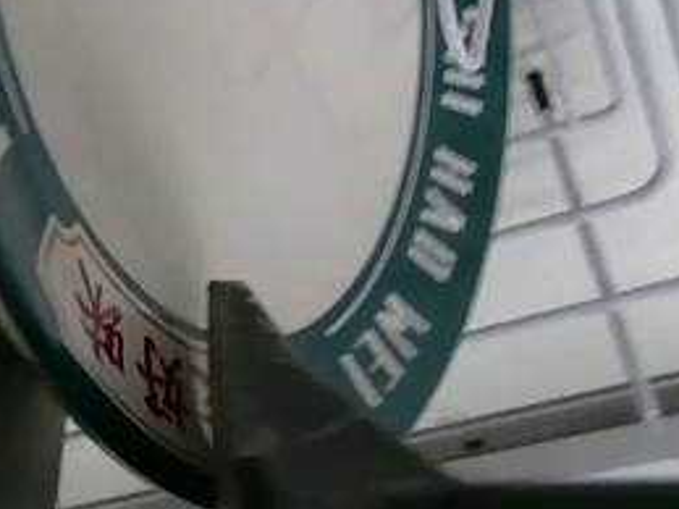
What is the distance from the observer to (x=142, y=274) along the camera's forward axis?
0.461 feet

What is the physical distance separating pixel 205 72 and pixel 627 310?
0.26 metres

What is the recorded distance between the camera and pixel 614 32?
0.30 m

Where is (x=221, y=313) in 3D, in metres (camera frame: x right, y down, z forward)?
(-0.015, 0.007, 0.127)

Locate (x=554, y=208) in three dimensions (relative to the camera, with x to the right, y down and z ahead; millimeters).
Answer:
(68, -15, 347)

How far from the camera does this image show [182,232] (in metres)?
0.15

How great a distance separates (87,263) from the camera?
0.411ft

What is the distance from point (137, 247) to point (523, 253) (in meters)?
0.24

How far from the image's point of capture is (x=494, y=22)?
24.1 cm

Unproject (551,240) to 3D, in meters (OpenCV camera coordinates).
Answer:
(0.069, -0.005, 0.358)

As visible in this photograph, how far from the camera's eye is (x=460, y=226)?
23.1 cm

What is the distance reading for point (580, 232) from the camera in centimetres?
35.5

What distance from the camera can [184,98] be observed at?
0.16 metres

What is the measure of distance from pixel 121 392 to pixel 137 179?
35 millimetres

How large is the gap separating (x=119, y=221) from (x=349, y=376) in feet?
0.24

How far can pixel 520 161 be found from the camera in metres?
0.33

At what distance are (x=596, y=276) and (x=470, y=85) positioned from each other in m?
0.15
